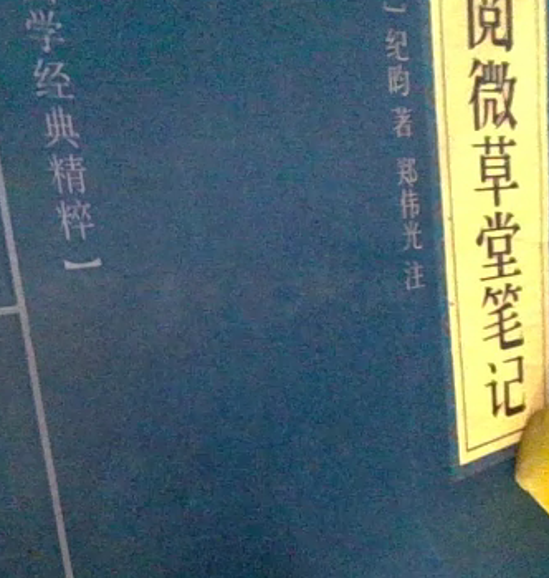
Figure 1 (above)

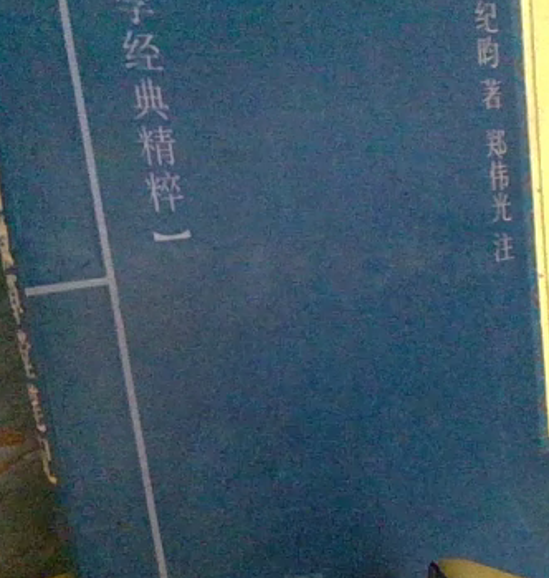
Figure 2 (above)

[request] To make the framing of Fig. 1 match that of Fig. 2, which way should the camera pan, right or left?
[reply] left
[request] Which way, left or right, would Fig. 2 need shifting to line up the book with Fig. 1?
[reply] left
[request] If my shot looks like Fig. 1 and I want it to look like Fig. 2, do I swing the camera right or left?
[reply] left
